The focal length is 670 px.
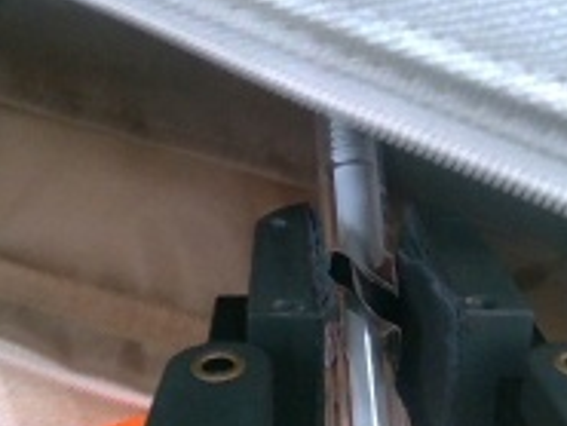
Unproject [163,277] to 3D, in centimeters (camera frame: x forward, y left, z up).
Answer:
(12.9, 2.3, -1.2)

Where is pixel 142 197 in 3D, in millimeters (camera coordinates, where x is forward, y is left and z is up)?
(135, 28, 3)

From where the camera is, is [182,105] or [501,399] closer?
[501,399]

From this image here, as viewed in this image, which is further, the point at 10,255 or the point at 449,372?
the point at 10,255

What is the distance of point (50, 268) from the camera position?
5.13 inches

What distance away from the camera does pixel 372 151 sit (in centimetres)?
9.7

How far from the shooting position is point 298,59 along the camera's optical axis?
77 mm

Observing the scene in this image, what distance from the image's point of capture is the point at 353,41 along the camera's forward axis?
2.81 inches

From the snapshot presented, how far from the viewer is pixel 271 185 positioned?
134mm

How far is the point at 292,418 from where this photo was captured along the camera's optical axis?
0.075 metres

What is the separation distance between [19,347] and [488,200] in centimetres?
9.2

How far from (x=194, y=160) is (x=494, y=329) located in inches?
3.18

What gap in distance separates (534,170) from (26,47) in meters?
0.117

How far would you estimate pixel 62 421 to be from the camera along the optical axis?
12.8cm

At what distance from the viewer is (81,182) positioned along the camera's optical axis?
5.37 inches

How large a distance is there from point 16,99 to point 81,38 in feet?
0.063

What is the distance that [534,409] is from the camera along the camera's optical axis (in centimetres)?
6.5

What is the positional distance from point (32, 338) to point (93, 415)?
0.062 feet

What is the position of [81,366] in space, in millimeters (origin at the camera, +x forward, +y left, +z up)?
(122, 37, -28)

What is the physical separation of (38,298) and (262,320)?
70 millimetres

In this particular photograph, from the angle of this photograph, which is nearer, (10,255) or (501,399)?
(501,399)
